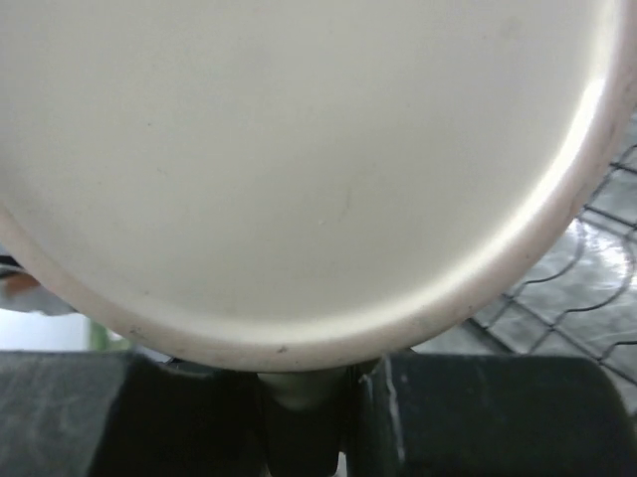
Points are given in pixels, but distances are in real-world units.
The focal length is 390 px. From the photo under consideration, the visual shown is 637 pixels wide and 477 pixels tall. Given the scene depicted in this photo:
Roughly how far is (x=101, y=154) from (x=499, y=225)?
77 mm

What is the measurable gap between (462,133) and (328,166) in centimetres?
2.6

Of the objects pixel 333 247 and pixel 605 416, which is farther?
pixel 333 247

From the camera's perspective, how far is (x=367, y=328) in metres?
0.07

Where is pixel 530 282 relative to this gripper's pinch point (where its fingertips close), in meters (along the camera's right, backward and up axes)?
(0.178, -0.179, -0.020)

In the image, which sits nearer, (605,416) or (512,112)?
(605,416)

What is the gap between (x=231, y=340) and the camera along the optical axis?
7.0 cm

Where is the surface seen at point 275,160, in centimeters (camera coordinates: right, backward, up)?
(-1.0, -7.3, 1.4)

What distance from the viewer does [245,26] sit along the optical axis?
7.8 centimetres

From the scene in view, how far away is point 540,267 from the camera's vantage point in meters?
0.33

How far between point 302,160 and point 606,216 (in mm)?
323

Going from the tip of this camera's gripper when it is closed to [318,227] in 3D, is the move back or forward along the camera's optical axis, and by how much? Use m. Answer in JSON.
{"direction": "back", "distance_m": 0.076}

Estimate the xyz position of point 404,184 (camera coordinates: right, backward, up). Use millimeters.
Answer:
(15, -73, 10)

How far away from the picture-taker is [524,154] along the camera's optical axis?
74mm

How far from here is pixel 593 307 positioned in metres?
0.29

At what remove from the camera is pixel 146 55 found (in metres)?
0.08

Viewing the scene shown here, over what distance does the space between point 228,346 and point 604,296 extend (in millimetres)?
315

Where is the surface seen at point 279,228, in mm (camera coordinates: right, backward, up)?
(-9, -73, 2)

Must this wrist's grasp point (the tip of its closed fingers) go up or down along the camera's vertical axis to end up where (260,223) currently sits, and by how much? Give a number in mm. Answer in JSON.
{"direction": "up", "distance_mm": 21}

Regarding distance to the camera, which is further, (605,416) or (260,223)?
(260,223)

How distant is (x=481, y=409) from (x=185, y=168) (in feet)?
0.21

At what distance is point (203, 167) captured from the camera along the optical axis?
0.07m

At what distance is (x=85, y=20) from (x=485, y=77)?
82 millimetres

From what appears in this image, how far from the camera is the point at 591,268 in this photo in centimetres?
30.0

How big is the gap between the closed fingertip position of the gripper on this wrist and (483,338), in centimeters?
25.1
